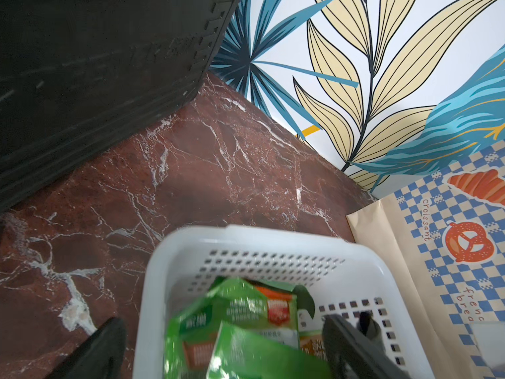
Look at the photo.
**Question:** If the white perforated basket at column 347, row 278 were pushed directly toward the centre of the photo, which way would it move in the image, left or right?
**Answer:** left

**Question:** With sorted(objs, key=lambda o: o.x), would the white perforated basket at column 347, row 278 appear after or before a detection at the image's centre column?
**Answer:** after

